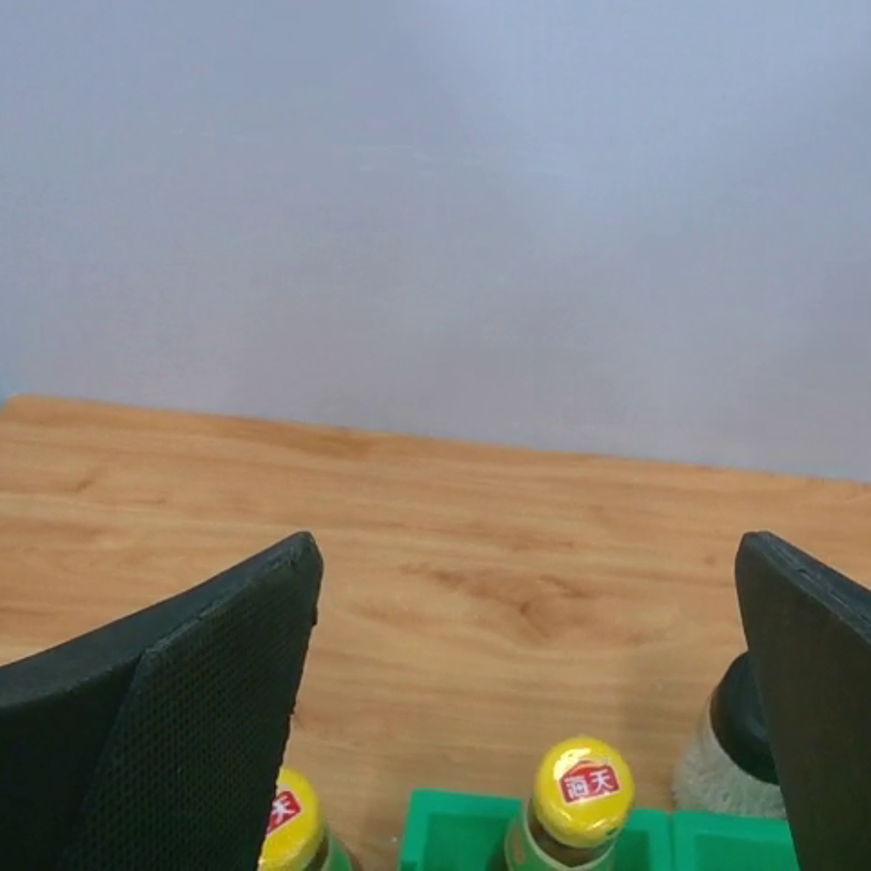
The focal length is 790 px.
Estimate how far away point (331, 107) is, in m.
0.456
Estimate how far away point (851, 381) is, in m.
0.577
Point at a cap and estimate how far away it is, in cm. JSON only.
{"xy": [585, 784], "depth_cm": 25.4}
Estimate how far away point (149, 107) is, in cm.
46.1
